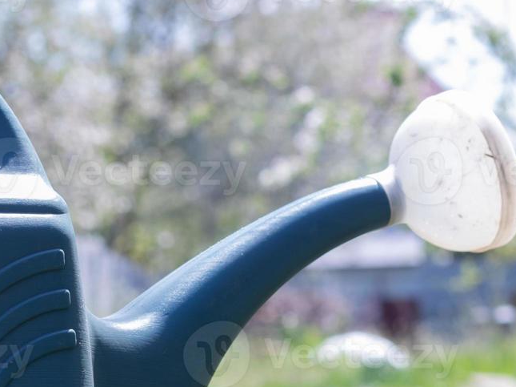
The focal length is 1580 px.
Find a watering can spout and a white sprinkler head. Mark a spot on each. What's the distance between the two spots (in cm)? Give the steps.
Watering can spout: pixel (270, 252), depth ≈ 93.2 cm
White sprinkler head: pixel (454, 175), depth ≈ 94.5 cm
Difference across the image ≈ 12.2 cm
Depth difference = 94.5 - 93.2 = 1.3 cm
Distance = √(difference across the image² + depth difference²) = √(12.2² + 1.3²) = 12.3 cm
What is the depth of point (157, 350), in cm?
90.2
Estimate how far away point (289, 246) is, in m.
0.94
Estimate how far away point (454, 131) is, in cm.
94.2
